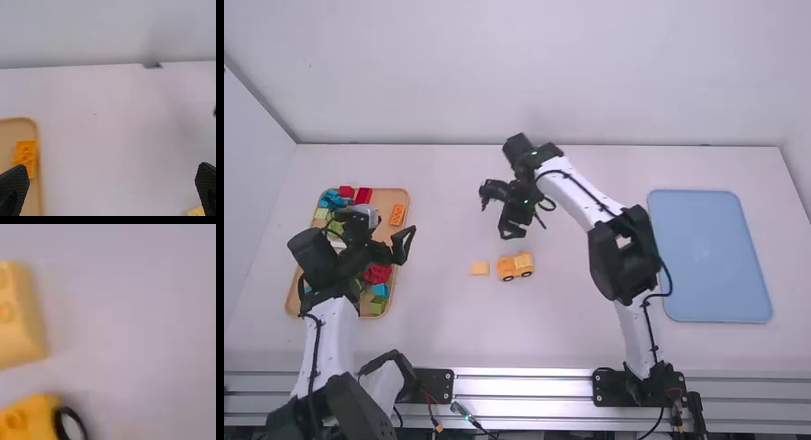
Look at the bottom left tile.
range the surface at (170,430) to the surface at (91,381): 46mm.
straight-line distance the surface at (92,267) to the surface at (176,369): 65mm.
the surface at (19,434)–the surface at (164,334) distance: 82mm.
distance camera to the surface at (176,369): 192mm.
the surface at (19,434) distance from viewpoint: 189mm.
